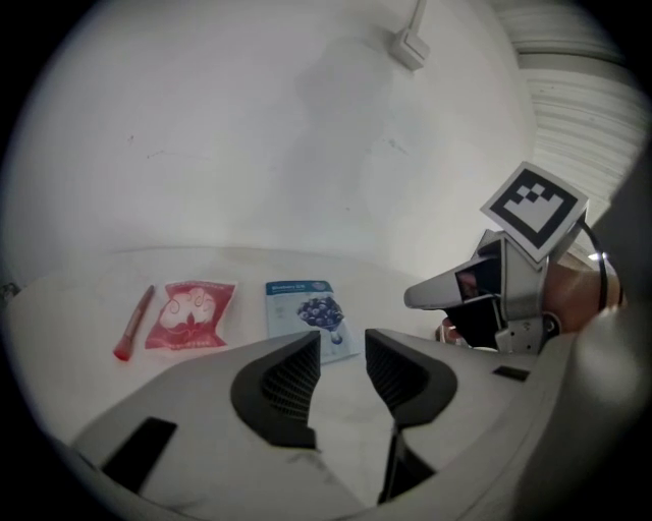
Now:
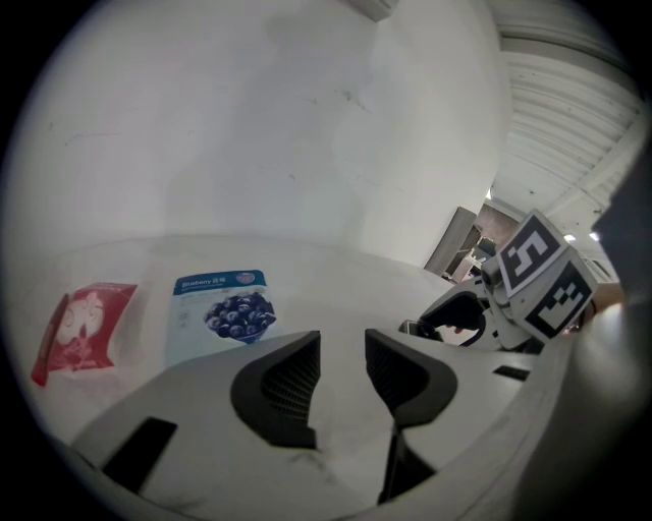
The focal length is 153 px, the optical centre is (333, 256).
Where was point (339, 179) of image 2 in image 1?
[384, 211]
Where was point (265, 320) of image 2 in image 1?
[338, 316]
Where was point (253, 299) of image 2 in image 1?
[328, 301]
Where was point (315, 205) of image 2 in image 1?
[364, 231]
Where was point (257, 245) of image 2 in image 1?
[319, 261]
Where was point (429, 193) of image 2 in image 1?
[458, 219]
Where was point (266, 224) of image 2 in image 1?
[325, 245]
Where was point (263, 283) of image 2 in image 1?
[331, 290]
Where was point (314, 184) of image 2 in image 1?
[364, 215]
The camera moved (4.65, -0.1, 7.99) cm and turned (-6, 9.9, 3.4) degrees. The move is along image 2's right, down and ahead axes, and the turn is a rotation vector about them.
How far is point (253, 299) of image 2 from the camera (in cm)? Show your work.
Same point in image 1: (328, 301)
Lens distortion: too large to triangulate
Estimated depth ≈ 16.3 cm
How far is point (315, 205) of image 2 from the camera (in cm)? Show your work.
Same point in image 1: (364, 231)
Lens distortion: small
Corrected for the turn = (364, 231) rotated by (6, -9.9, -3.4) degrees = (336, 214)
Shift in x = 336 − 315 = 21 px
Pixels from centre = 336 − 333 = 3 px
Depth = (focal length × move right − pixels from centre × move ahead) / shift = (153 × 4.65 − 3 × 7.99) / 21 = (711.45 − 23.97) / 21 = 687.48 / 21 = 32.7 cm
